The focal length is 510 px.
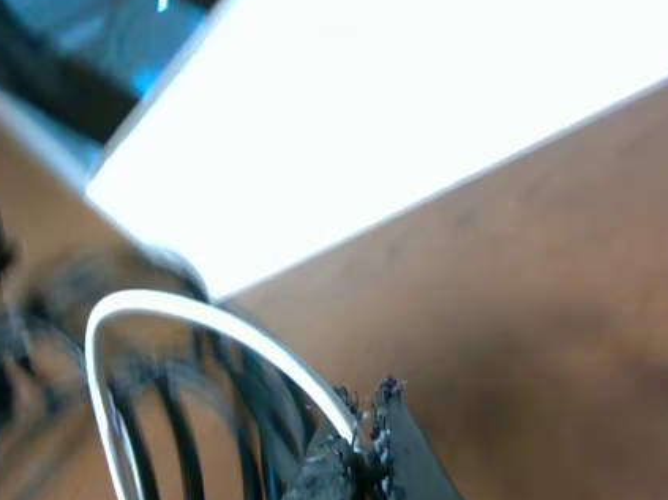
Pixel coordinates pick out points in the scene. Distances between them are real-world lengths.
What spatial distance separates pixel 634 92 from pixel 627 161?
0.381 feet

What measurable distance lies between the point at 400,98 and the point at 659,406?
45.9cm

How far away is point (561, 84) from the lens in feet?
1.798

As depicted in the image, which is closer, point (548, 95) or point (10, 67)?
point (548, 95)

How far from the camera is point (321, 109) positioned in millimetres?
689

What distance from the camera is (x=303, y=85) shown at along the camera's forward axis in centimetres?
67.7

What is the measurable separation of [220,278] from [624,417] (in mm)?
851

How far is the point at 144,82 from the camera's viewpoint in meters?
0.897

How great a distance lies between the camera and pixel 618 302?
1.159 feet

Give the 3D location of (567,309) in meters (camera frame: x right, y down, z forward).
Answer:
(0.178, 0.046, 0.382)

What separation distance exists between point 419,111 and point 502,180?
0.445ft

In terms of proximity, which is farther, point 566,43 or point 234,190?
point 234,190

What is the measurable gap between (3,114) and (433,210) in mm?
835

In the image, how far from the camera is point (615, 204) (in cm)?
42.9

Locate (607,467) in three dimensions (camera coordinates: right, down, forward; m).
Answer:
(0.153, 0.122, 0.277)

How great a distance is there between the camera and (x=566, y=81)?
1.783 ft

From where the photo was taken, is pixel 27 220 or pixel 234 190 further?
pixel 27 220

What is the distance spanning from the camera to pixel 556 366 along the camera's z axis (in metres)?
0.350

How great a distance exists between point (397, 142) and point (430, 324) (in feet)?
0.926

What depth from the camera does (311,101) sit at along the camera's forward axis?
0.688 meters

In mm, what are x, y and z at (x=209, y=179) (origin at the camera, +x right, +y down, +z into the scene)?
(-207, -118, 864)

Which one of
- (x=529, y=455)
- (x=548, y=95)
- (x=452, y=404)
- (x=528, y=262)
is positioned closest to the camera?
(x=529, y=455)

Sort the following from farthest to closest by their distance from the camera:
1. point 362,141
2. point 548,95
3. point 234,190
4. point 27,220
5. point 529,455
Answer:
point 27,220
point 234,190
point 362,141
point 548,95
point 529,455
